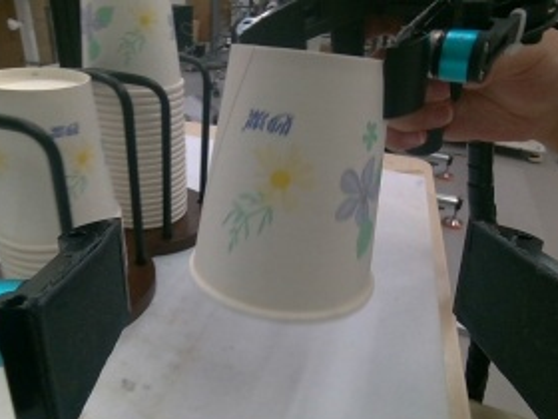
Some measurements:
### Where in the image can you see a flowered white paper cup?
(289,190)

